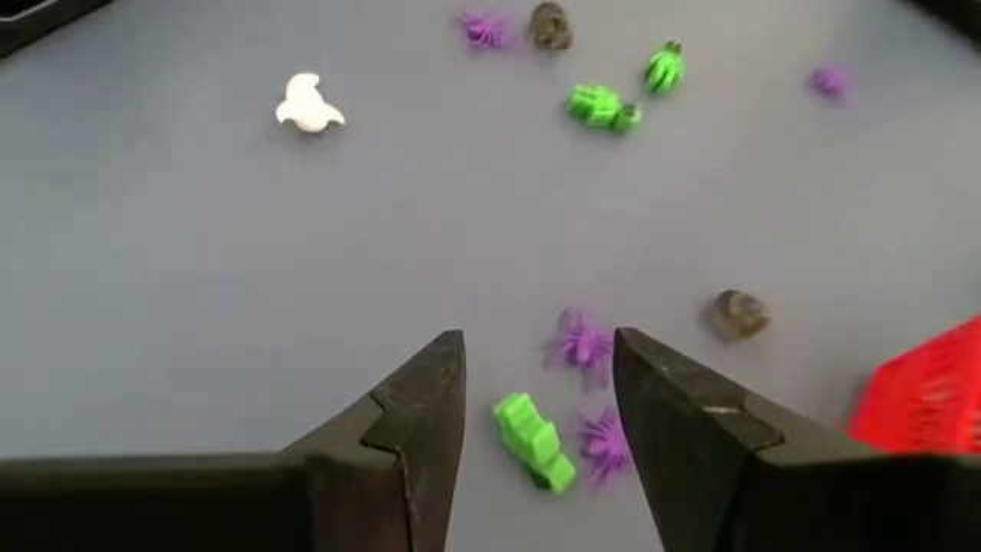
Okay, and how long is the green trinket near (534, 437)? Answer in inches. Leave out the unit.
1.4
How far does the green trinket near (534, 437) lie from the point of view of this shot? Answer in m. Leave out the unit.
0.158
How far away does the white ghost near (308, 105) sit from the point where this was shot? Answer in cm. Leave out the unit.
19.2
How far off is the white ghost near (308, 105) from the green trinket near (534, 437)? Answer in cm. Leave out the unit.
14.8
